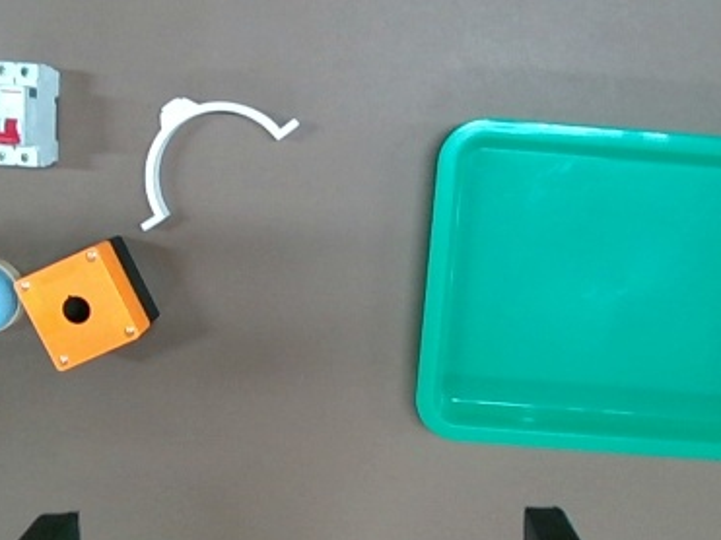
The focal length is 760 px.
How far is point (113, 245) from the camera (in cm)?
60.4
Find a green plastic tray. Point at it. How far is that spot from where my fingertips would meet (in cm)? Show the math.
Where the fingertips would meet: at (302, 523), depth ≈ 16.4 cm
Green plastic tray: at (634, 286), depth ≈ 62.3 cm
Forward = object depth - fingertip depth = 62.3 - 16.4 = 45.9 cm
Right of the fingertips ≈ 24.5 cm
Down from the fingertips ≈ -2.9 cm
Distance = √(forward² + right² + down²) = √(45.9² + 24.5² + (-2.9)²) = 52.1 cm
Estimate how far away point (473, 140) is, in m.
0.587
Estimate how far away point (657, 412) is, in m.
0.636
